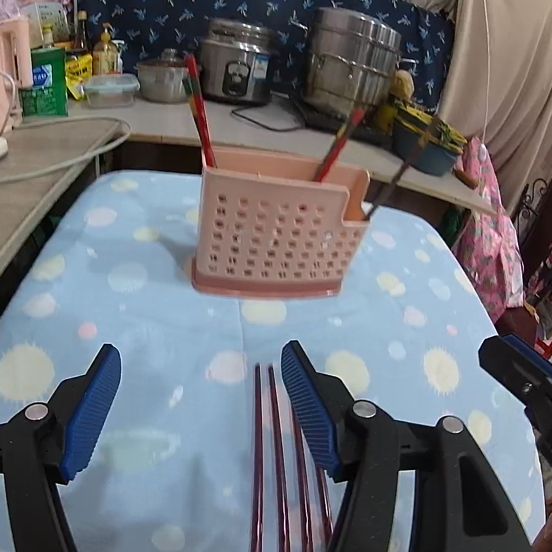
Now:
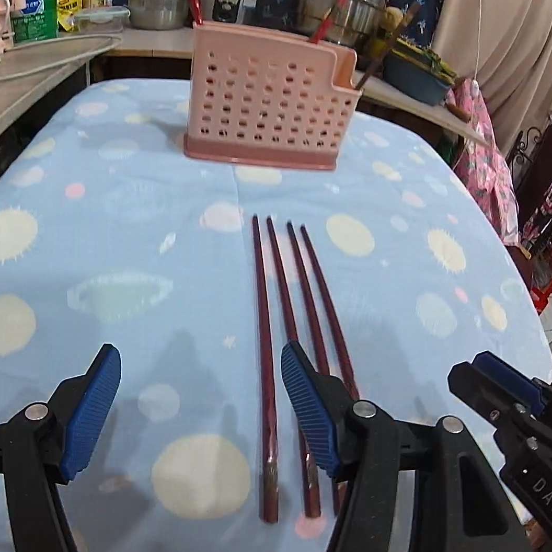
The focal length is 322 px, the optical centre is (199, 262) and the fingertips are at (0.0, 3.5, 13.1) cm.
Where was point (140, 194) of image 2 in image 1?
[149, 339]
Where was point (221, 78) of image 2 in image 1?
[230, 221]
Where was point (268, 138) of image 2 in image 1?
[275, 274]
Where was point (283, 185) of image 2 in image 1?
[287, 322]
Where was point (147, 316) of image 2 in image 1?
[157, 467]
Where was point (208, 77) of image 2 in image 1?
[217, 220]
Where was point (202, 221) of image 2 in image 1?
[208, 374]
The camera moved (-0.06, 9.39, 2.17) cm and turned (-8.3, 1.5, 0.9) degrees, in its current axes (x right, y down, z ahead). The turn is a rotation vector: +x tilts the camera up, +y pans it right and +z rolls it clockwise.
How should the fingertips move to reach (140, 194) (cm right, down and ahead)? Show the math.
Match in image 1: (149, 339)
Lens distortion: small
Corrected for the turn = (149, 339) rotated by (8.3, -1.5, -0.9) degrees = (142, 292)
Disparity in y = 292 - 194 = 98 px
Pixels from centre = 292 - 262 = 30 px
Depth = (focal length × move down - pixels from centre × move ahead) / disparity = (322 × 9.39 - 30 × 2.17) / 98 = (3023.58 - 65.1) / 98 = 2958.48 / 98 = 30.2 cm
Right of the camera ≈ -5.7 cm
Down from the camera ≈ -6.5 cm
Offset = (right, down, depth) - fingertips = (-5.7, -6.5, 30.2) - (0.0, 3.5, 13.1) = (-5.7, -10.0, 17.1) cm
Between the fingers? no
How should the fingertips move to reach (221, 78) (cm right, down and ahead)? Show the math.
Match in image 1: (230, 221)
Lens distortion: too large to triangulate
Estimated depth ≈ 27.1 cm
Right of the camera ≈ 2.1 cm
Down from the camera ≈ -17.5 cm
Offset = (right, down, depth) - fingertips = (2.1, -17.5, 27.1) - (0.0, 3.5, 13.1) = (2.1, -21.0, 14.0) cm
Between the fingers? no
